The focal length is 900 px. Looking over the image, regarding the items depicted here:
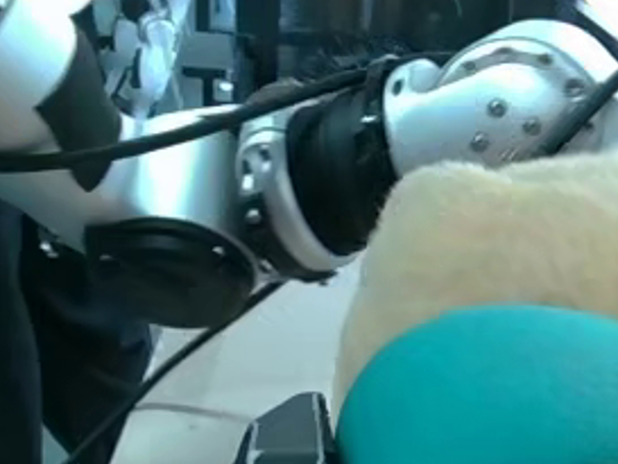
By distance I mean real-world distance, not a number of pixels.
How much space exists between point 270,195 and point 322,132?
0.031 metres

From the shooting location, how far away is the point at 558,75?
301mm

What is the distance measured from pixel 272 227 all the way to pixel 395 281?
0.762 ft

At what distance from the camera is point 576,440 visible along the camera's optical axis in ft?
0.201

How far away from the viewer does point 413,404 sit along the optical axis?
0.241 ft

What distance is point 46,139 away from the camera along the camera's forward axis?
314 millimetres

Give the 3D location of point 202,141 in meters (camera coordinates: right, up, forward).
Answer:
(-0.041, 0.034, 0.349)

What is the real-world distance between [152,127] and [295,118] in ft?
0.186

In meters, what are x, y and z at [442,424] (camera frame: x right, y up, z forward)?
(0.010, -0.015, 0.068)

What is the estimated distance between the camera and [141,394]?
1.401ft

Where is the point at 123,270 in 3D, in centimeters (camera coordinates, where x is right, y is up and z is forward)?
(-7.1, -1.5, 34.2)

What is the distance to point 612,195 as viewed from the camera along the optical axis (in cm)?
10.2

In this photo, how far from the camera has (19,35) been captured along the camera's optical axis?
291mm

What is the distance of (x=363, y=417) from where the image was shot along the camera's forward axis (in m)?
0.080

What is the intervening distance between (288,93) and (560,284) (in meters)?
0.261

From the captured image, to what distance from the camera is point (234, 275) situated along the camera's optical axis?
13.69 inches
